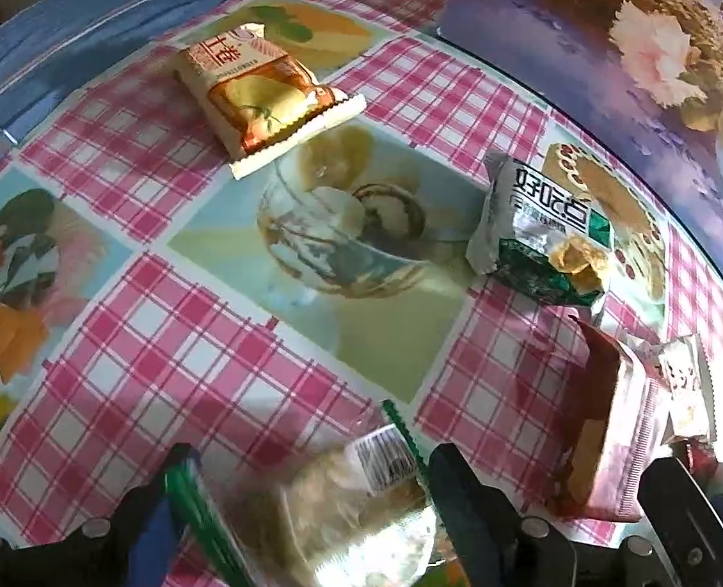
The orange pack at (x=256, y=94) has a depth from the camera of 15.1 cm.
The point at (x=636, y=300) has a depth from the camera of 19.1 cm.
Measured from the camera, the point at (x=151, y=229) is 14.6 cm away.
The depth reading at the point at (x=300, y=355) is 13.7 cm.
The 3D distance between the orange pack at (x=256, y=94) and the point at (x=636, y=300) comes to 22.6 cm.
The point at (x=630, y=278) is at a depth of 19.6 cm.
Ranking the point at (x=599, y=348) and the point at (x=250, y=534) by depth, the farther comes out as the point at (x=599, y=348).
